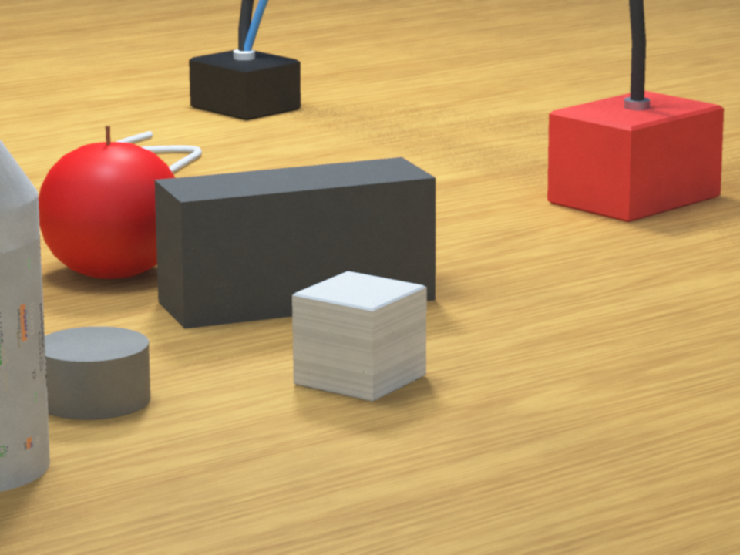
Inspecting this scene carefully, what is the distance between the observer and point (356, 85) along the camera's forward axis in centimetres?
176.2

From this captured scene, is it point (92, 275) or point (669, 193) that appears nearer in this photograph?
point (92, 275)

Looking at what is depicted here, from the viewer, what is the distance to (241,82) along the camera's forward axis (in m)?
1.643

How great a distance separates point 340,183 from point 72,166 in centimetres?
14.7

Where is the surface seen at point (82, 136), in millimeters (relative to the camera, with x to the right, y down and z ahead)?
(-192, -94, 1606)

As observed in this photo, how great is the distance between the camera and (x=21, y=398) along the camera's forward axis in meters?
0.986

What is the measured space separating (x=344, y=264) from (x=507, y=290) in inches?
3.74

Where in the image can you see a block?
(289, 235)

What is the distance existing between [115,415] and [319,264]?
0.181 metres

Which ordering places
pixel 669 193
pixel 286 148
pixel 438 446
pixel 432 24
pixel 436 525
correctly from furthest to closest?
pixel 432 24, pixel 286 148, pixel 669 193, pixel 438 446, pixel 436 525

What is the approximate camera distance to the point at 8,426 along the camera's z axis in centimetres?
98.4

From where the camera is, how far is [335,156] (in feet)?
5.079

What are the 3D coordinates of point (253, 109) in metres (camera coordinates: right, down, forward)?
(-0.080, -0.115, 1.650)

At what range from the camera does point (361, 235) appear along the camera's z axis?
1220mm

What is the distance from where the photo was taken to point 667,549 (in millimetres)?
928

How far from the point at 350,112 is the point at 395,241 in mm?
458

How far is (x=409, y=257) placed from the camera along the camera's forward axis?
123.3 centimetres

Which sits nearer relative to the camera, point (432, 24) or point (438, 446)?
point (438, 446)
